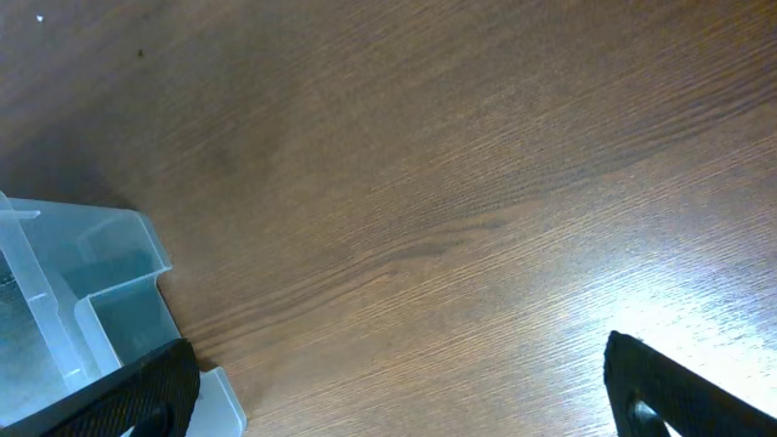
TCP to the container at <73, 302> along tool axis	133 millimetres
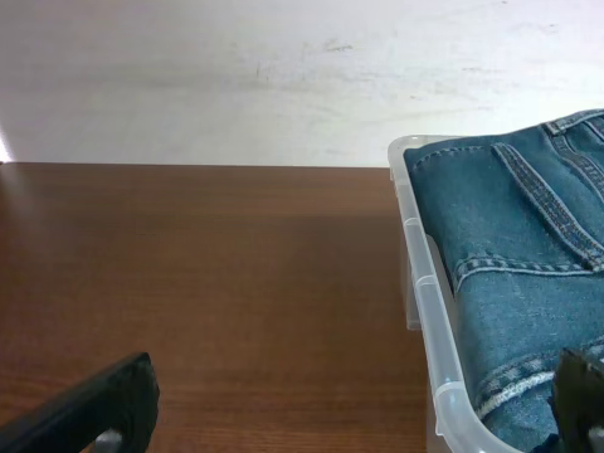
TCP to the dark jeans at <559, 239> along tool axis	128 millimetres
